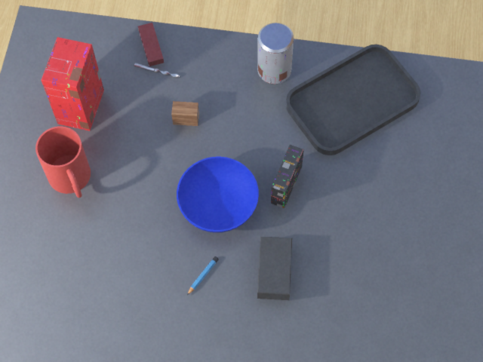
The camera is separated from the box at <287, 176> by 1.79m.
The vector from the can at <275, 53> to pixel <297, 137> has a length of 0.17m.
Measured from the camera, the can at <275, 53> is 1.84m away.
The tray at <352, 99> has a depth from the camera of 1.93m.
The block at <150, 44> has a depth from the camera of 1.97m.
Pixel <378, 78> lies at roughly 1.95m from the camera.
